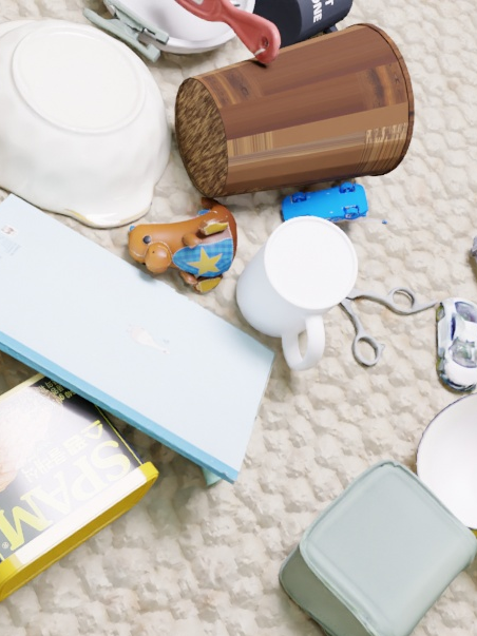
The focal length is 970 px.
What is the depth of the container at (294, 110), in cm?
83.0
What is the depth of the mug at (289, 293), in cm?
76.7
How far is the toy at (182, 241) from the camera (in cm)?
80.2
